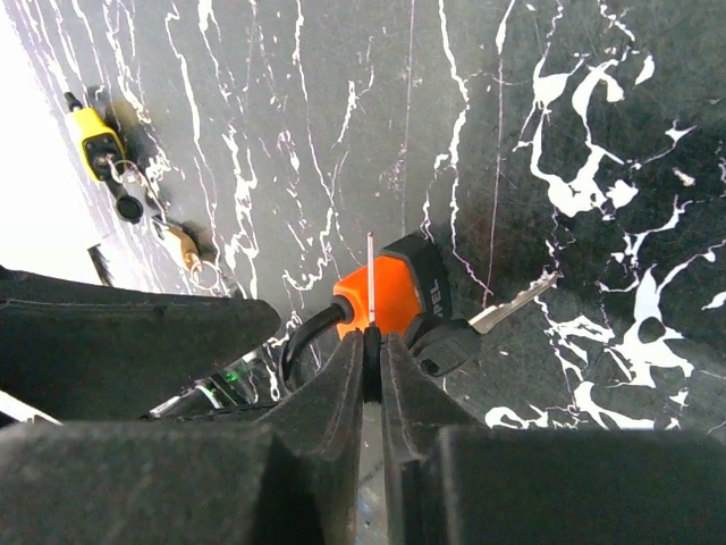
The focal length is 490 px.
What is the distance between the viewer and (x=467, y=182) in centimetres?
16.3

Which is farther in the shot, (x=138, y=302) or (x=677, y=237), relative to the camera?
(x=138, y=302)

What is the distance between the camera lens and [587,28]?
0.116m

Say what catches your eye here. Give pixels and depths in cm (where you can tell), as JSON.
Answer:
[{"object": "thin black-headed key", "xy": [369, 285]}, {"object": "yellow padlock", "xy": [101, 145], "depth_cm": 38.8}]

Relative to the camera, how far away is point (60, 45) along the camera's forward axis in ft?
1.338

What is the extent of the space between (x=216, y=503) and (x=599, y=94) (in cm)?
12.7

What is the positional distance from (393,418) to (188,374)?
109 mm

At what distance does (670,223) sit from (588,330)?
0.045 metres

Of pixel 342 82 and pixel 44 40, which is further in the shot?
pixel 44 40

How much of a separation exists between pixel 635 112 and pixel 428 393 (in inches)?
3.32

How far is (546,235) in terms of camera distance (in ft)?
0.491

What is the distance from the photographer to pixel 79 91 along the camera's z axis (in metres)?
0.421

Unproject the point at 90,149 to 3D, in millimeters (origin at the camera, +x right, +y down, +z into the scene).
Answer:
(-210, -95, 384)

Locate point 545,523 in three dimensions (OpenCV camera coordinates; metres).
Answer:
(0.011, 0.015, 0.030)

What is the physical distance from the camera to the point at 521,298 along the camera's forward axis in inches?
6.39

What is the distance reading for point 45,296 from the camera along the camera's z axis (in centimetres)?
14.2

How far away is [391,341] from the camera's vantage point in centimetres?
13.3

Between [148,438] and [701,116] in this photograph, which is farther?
[701,116]
